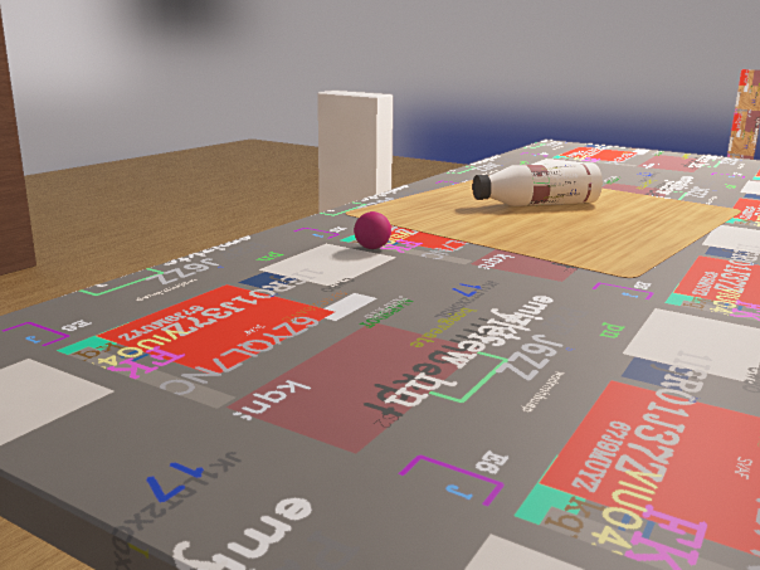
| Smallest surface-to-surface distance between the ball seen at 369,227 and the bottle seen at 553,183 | 19cm |
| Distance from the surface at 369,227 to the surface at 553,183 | 29cm |
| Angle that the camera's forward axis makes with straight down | 71 deg |
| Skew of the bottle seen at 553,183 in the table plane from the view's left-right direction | 15 deg |
